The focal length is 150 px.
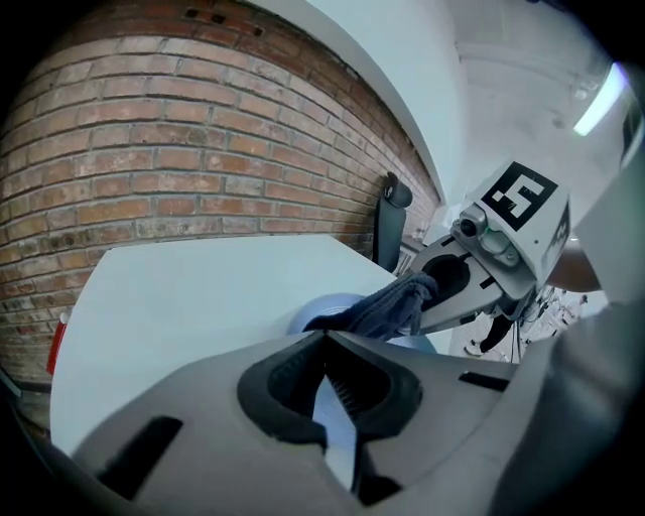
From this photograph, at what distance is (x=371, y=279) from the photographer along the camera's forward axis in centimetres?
44.9

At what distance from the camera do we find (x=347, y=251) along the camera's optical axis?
0.607 m

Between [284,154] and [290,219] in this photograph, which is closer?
[284,154]

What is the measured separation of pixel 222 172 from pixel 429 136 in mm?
1140

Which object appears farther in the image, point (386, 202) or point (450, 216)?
point (450, 216)

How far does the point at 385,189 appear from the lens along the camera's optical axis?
2.668 ft

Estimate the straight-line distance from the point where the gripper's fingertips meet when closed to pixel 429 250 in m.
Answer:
0.138

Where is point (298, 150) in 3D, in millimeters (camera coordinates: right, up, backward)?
(-77, 352, -443)

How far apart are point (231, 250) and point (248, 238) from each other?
101mm

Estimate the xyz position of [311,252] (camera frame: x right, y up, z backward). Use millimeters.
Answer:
(-34, 14, -507)

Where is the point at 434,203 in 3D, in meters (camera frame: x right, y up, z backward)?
(1.755, 0.836, -1.986)

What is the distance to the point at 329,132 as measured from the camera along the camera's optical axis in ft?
1.539

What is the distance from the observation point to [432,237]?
1.279 m

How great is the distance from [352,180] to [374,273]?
0.453 meters

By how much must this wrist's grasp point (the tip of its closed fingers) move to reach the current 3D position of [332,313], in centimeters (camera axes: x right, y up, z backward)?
(1.0, -5.2, -16.0)

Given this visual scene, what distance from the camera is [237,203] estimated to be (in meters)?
0.406

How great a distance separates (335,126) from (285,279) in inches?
22.54

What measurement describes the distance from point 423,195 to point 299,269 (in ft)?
5.744

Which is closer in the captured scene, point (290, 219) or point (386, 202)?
point (290, 219)

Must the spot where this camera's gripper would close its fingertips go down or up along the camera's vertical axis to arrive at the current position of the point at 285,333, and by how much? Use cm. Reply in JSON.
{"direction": "down", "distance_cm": 6.7}

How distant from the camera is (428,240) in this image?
1.302 metres

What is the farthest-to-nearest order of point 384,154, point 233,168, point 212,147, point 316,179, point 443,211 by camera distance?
point 443,211
point 384,154
point 316,179
point 233,168
point 212,147

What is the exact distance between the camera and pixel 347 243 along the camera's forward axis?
89.2cm

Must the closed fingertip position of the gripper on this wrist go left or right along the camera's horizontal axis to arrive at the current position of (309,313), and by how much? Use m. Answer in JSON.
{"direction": "left", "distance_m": 0.028}

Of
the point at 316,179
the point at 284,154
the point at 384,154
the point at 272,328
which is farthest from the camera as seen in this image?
the point at 384,154

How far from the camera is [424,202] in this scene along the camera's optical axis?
1.586 m

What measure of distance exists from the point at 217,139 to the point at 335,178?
45.2cm
